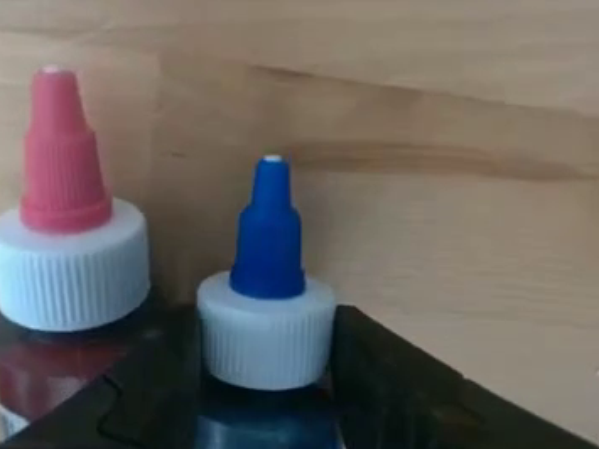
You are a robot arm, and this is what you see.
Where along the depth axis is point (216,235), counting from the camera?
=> About 11.0cm
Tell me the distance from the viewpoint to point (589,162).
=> About 11.6cm
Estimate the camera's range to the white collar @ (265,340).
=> About 8.8cm
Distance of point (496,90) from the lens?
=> About 10.7cm
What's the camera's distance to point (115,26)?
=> About 9.2cm
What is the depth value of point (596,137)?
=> About 11.5cm
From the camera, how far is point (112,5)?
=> About 9.1cm
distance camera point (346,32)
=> About 9.9cm
